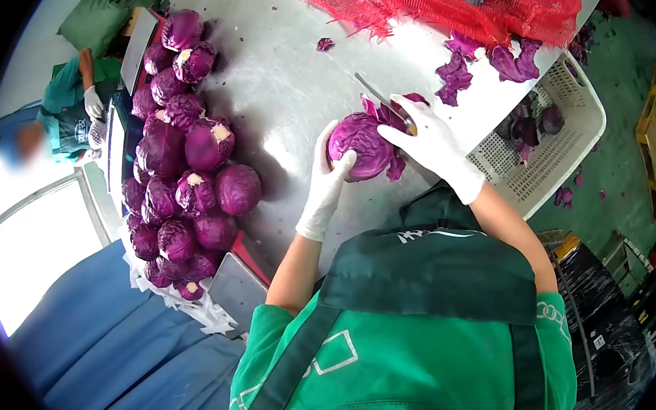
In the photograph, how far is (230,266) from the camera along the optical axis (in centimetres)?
53.0

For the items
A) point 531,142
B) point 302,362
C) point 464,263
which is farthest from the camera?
point 531,142

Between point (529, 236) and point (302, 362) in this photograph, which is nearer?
point (302, 362)

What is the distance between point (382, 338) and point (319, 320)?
2.49 inches

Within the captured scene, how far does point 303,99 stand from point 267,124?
10.4 centimetres

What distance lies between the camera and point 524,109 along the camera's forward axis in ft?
1.85

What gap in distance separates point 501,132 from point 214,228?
97.9 centimetres

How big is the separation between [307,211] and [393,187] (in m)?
0.18

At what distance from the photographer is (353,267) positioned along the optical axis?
241 millimetres

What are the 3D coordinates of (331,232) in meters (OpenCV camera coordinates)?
(0.007, 0.062, 0.528)

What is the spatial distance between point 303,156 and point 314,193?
0.16 meters

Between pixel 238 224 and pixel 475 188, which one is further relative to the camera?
pixel 238 224

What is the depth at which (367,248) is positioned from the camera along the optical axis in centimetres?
25.4

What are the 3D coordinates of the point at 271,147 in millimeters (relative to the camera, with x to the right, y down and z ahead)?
(-127, -128, 502)

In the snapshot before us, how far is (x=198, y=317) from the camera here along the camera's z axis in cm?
86.5

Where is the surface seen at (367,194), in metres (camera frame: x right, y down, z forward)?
(0.079, -0.020, 0.465)

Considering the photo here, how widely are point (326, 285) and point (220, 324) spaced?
85.2 centimetres

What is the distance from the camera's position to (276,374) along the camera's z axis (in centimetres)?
16.4

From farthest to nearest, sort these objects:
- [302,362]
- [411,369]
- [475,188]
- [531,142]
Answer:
[531,142], [475,188], [302,362], [411,369]

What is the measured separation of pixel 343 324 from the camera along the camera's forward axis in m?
0.19

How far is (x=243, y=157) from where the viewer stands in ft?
1.77

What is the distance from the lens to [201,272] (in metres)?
0.60
